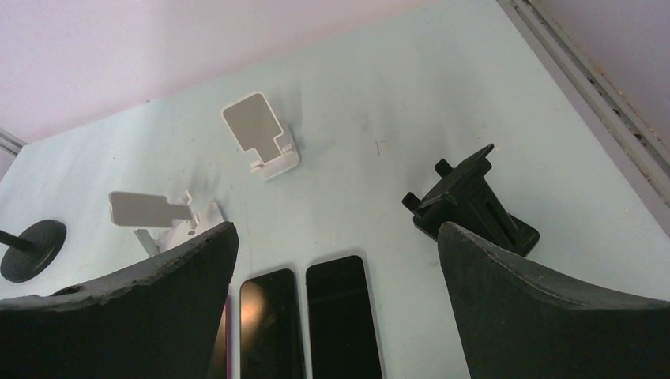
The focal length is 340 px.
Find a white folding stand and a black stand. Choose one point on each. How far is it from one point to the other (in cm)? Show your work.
White folding stand: pixel (261, 134), depth ≈ 47.1 cm
Black stand: pixel (35, 246), depth ≈ 56.6 cm
Offset in the image plane ≈ 43.9 cm
Depth offset = 56.6 - 47.1 = 9.5 cm
Straight-line distance = √(offset in the image plane² + depth offset²) = √(43.9² + 9.5²) = 44.9 cm
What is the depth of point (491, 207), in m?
0.302
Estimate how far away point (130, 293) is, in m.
0.077
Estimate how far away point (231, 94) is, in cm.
66.2
